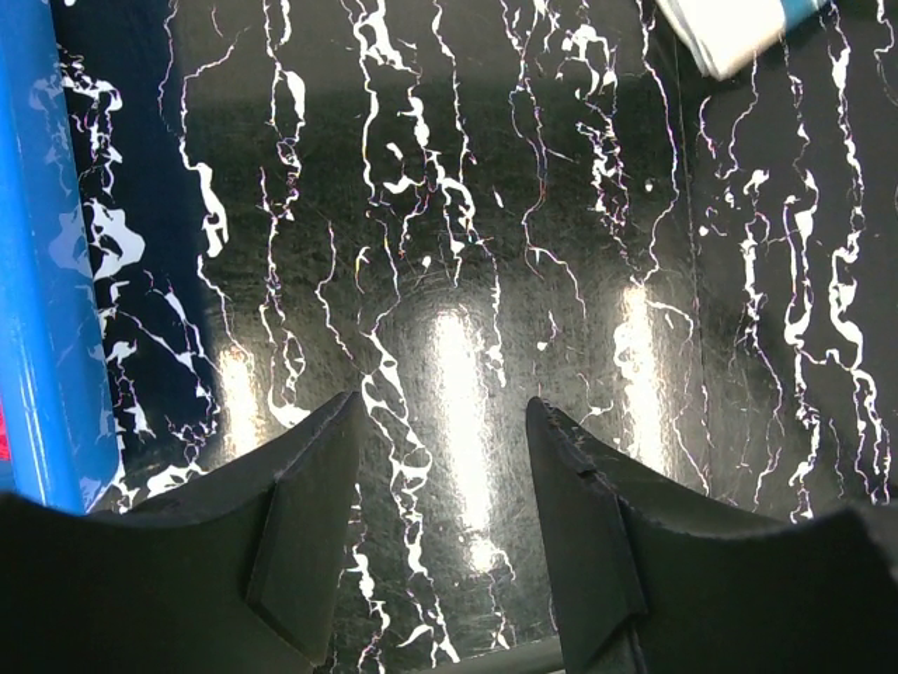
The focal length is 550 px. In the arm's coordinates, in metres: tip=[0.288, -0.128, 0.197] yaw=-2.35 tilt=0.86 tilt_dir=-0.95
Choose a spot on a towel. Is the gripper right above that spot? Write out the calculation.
Towel: pixel (724, 31)
Spot straight below the gripper: (387, 366)
Offset right in the image ≈ 0.198 m
Offset up in the image ≈ 0.204 m
Image right, in the arm's axes = (cos(yaw), sin(yaw)) = (cos(-2.35), sin(-2.35)) = (-0.703, -0.711)
Image up, in the arm's axes = (-sin(yaw), cos(yaw)) = (0.711, -0.703)
Move = offset right · image right + offset up · image up = 0.198 · (-0.703, -0.711) + 0.204 · (0.711, -0.703) = (0.006, -0.284) m
New position = tip + move = (0.288, -0.128) + (0.006, -0.284) = (0.294, -0.412) m
Distance to move = √(0.006² + (-0.284)²) = 0.284 m
Lined up (within 0.02 m)? 0.284 ≥ 0.02, so no
